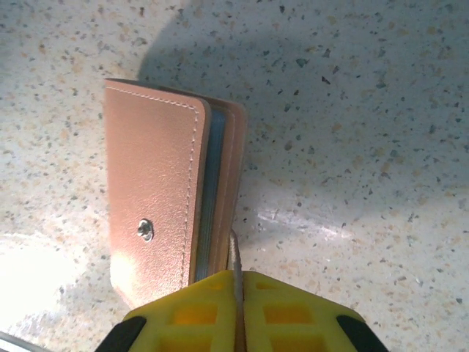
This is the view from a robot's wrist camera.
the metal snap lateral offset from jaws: left 3.5cm
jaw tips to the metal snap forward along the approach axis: 2.0cm
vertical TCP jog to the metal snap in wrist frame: up 0.7cm
